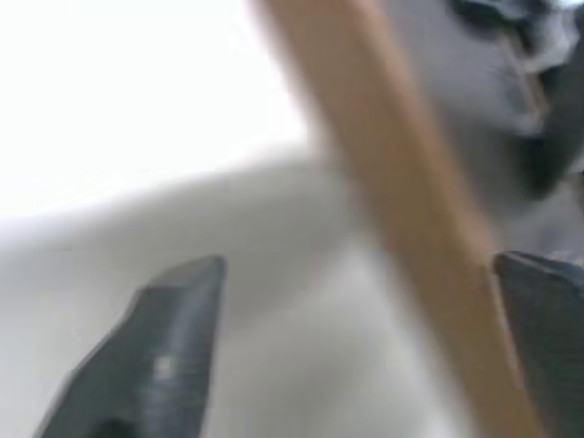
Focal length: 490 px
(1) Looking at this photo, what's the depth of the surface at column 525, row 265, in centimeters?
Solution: roughly 8.7 centimeters
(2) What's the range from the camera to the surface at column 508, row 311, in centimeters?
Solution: roughly 9.5 centimeters
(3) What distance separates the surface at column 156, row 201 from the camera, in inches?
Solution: roughly 8.0 inches
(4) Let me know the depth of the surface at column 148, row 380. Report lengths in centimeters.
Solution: roughly 6.2 centimeters
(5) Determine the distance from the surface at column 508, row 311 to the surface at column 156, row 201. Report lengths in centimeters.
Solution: roughly 15.0 centimeters
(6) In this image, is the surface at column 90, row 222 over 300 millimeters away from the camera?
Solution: no
